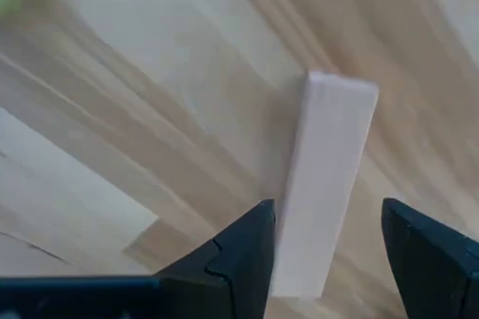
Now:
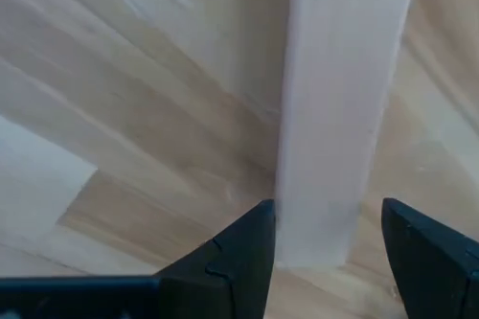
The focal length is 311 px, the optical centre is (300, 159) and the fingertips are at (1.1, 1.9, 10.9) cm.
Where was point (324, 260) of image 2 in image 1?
[307, 289]
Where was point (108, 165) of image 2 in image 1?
[167, 215]
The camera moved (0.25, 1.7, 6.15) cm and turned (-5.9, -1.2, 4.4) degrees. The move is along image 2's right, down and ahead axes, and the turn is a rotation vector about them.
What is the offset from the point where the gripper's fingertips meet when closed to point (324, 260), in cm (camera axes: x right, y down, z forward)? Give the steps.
In image 1: (307, 289)
Lens distortion: small
Corrected for the turn = (307, 289) rotated by (5.9, 1.2, -4.4) degrees = (322, 252)
Parallax in y = 252 - 260 = -8 px, too small to triangulate
Depth ≈ 12.5 cm
Right of the camera = (x - centre x) · depth / focal length = (324 - 300) · 12.5 / 311 = 1.0 cm
Down from the camera = (y - centre y) · depth / focal length = (260 - 159) · 12.5 / 311 = 4.1 cm
From the fingertips = (right, down, depth) - fingertips = (1.0, 4.1, 12.5) - (1.1, 1.9, 10.9) = (-0.1, 2.2, 1.6) cm
If I closed now, would that point be between the fingertips? no
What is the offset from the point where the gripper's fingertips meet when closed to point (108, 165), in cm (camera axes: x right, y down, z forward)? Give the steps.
In image 1: (167, 215)
Lens distortion: small
Corrected for the turn = (167, 215) rotated by (5.9, 1.2, -4.4) degrees = (180, 192)
Parallax in x = 180 - 108 = 72 px
Pixels from centre = 180 - 300 = -120 px
Depth = (focal length · move right - pixels from centre · move ahead) / parallax = (311 · 0.25 - (-120) · 6.15) / 72 = (77.75 - (-738)) / 72 = 815.75 / 72 = 11.3 cm
Right of the camera = (x - centre x) · depth / focal length = (108 - 300) · 11.3 / 311 = -7.0 cm
Down from the camera = (y - centre y) · depth / focal length = (165 - 159) · 11.3 / 311 = 0.2 cm
From the fingertips = (right, down, depth) - fingertips = (-7.0, 0.2, 11.3) - (1.1, 1.9, 10.9) = (-8.1, -1.7, 0.4) cm
If I closed now, would that point be between the fingertips? no
